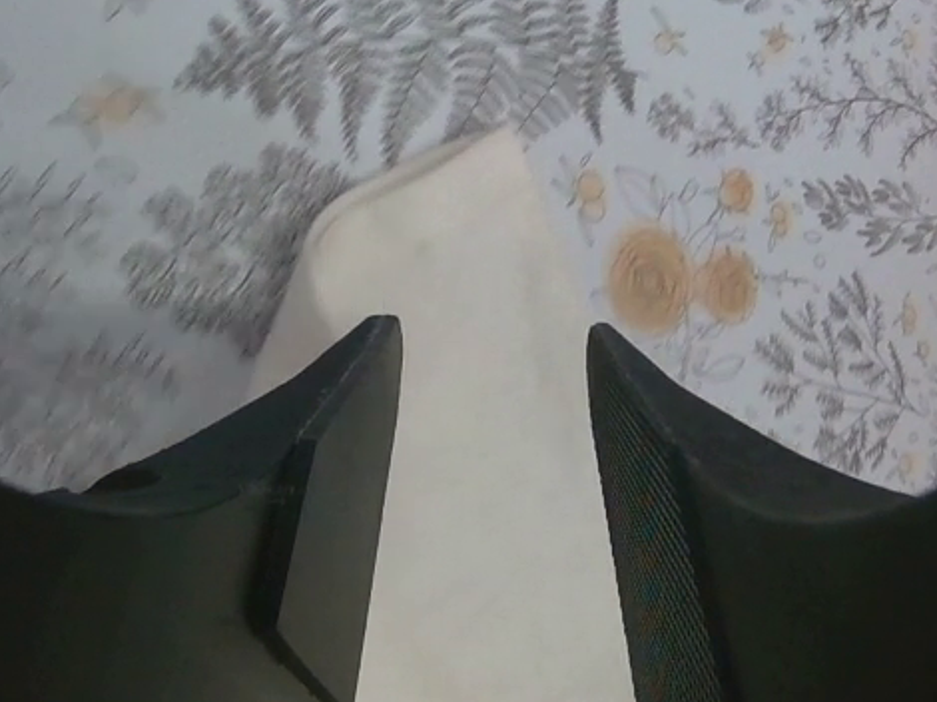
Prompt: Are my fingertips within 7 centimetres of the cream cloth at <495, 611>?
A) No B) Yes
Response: A

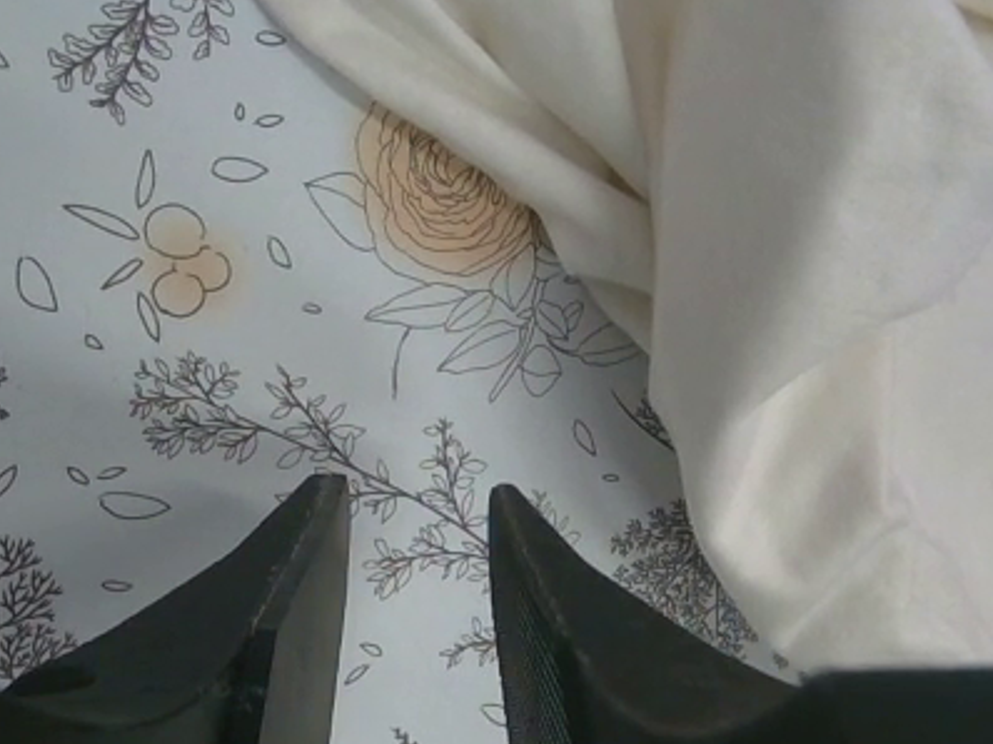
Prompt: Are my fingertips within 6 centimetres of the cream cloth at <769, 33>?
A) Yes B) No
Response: B

